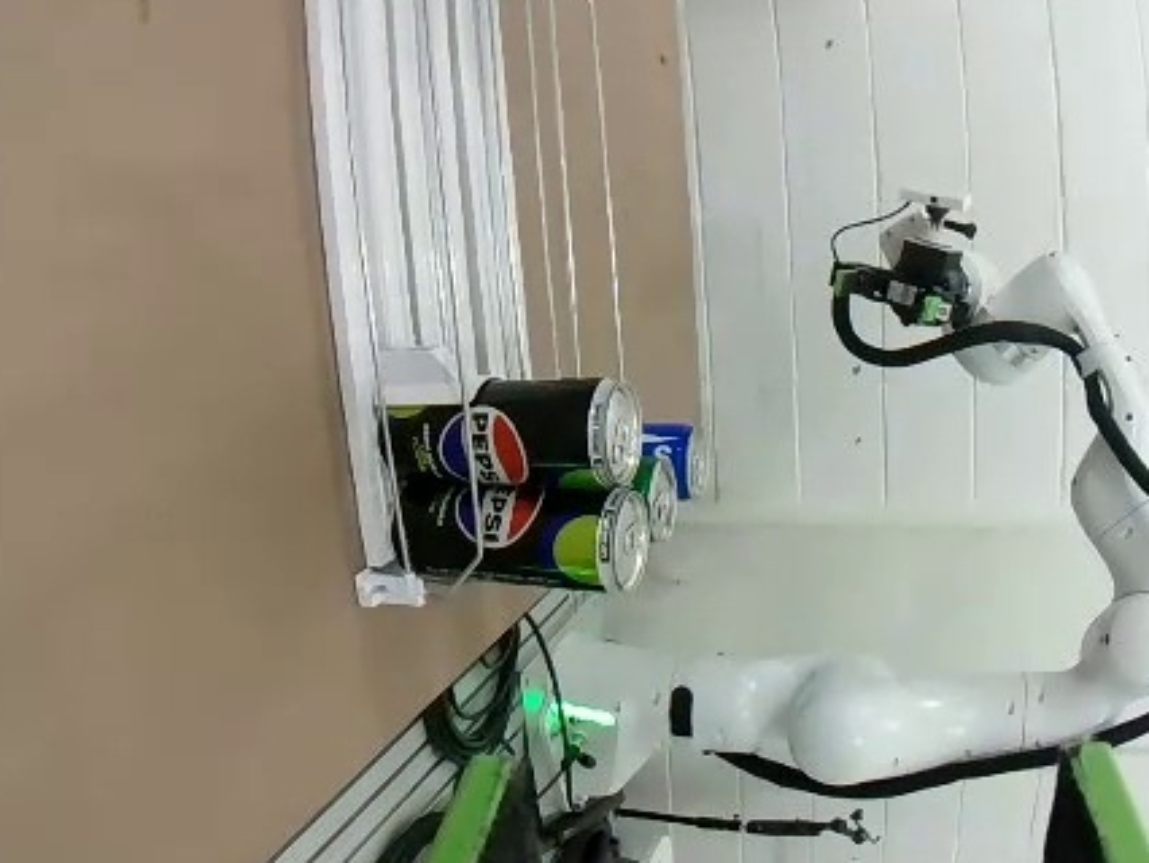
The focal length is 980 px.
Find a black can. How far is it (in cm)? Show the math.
Pixel: (532, 427)
Edges: (389, 431), (640, 431)
Span in pixels = 640 − 389 = 251 px
Physical span ≈ 13.5 cm
Depth = focal length × physical span / span in pixels = 980 × 13.5 / 251 = 52.7 cm
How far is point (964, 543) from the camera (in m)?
2.046
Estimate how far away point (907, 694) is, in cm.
95.6
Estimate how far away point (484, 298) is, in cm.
63.7
